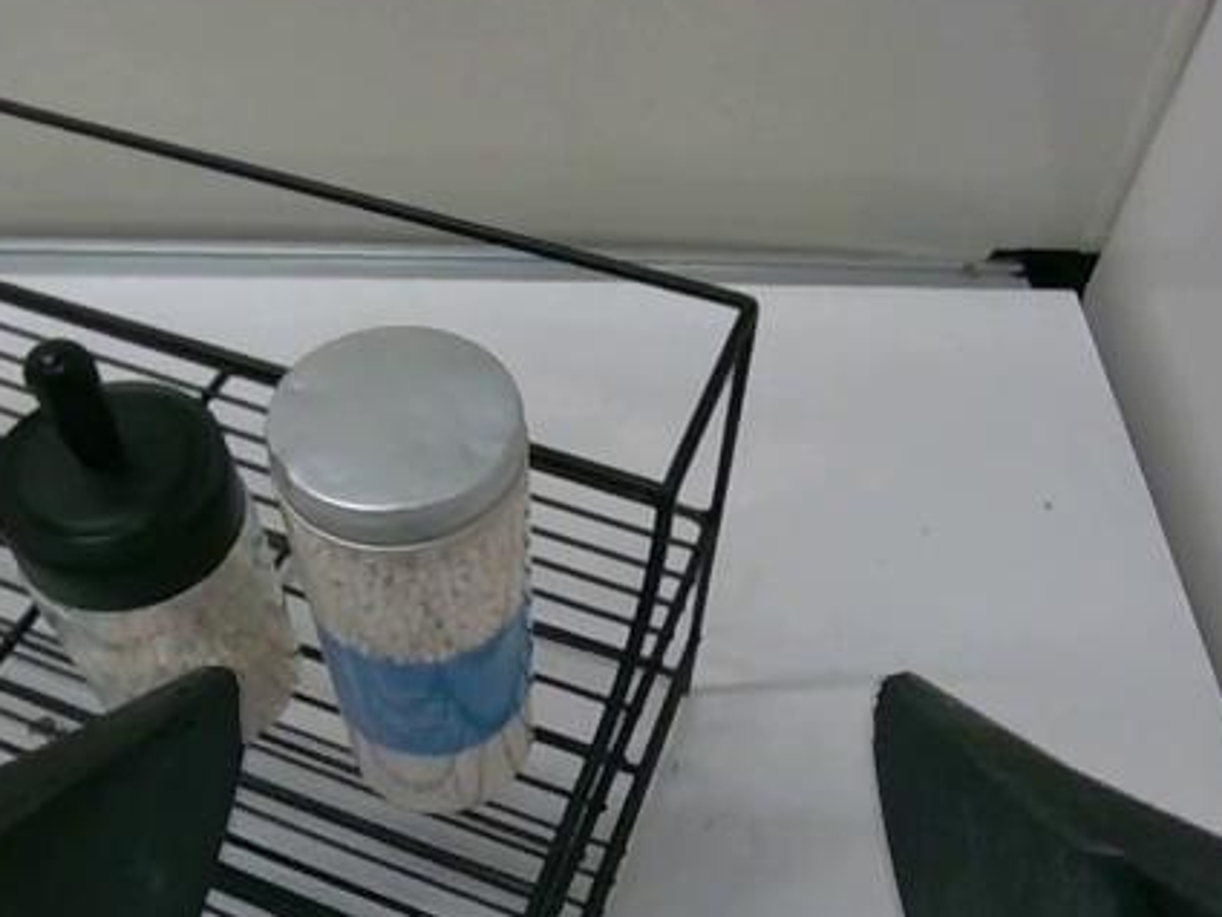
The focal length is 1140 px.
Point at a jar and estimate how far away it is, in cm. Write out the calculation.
Pixel: (393, 422)
Edges: (301, 572), (526, 566)
Apparent size = √((526 - 301)² + (572 - 566)²) = 225 px
Actual size ≈ 5.3 cm
Depth = focal length · actual size / apparent size = 1140 · 5.3 / 225 = 26.9 cm
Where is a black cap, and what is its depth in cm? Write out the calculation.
Pixel: (113, 488)
Edges: (1, 442), (229, 547)
Apparent size = √((229 - 1)² + (547 - 442)²) = 251 px
Actual size ≈ 6.4 cm
Depth = focal length · actual size / apparent size = 1140 · 6.4 / 251 = 29.1 cm
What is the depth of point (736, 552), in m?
0.58
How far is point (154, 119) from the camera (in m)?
0.66
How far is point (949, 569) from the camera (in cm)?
58.0
